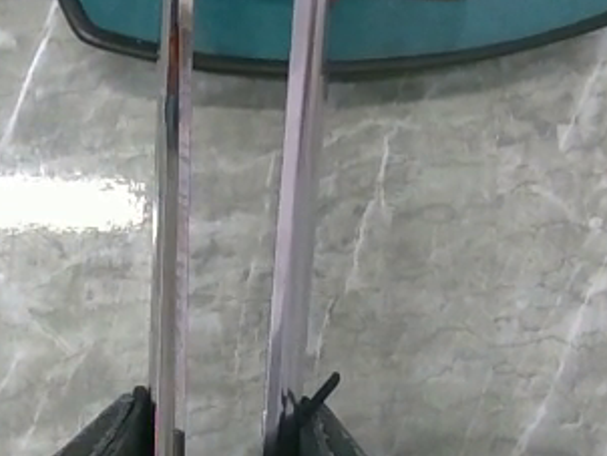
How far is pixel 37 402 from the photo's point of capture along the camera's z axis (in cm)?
20.9

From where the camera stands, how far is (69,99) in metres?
0.223

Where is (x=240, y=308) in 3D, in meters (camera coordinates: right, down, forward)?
(-0.018, 0.023, 0.223)

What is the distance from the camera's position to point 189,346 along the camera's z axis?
21.9 cm

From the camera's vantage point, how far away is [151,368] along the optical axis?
0.689 ft

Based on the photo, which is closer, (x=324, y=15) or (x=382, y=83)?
(x=324, y=15)

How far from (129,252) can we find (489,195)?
0.107 meters

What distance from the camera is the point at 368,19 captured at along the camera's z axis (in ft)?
0.735

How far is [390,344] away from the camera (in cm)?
22.9

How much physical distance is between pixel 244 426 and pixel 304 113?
0.090 metres

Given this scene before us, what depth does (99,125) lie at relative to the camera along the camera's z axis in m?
0.223

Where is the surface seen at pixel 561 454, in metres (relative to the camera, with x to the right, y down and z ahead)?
(0.077, 0.068, 0.233)

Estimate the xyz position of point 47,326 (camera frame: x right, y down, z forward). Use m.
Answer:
(-0.071, 0.027, 0.213)

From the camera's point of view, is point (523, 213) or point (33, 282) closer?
point (33, 282)

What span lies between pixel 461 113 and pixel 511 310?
0.061 m

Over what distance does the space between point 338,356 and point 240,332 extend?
0.029 meters

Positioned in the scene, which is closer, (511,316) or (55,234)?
(55,234)

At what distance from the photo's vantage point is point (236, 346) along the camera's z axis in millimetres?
221

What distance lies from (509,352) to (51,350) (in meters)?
0.133

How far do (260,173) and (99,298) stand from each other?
0.058 meters

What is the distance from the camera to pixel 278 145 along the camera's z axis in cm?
23.1
